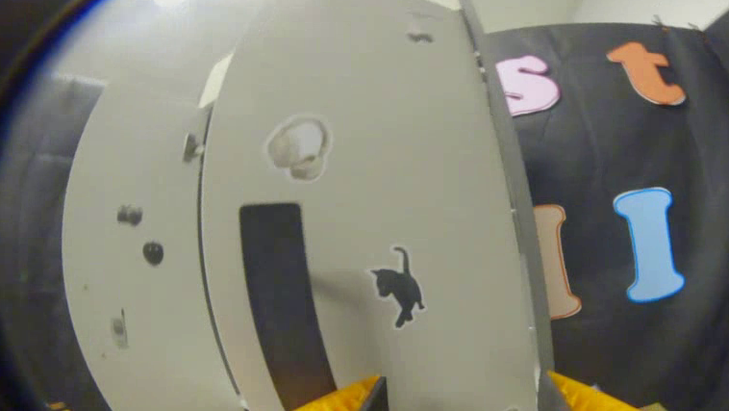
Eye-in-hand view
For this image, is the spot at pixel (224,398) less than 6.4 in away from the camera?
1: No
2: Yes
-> 1
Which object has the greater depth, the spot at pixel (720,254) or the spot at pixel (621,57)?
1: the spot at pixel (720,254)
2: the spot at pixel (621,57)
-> 2
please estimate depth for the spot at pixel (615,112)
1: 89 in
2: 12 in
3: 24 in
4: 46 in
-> 3
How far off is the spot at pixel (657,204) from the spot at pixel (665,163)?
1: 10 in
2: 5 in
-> 2
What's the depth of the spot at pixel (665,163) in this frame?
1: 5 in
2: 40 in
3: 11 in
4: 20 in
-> 4
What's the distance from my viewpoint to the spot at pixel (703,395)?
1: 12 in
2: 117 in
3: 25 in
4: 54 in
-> 1
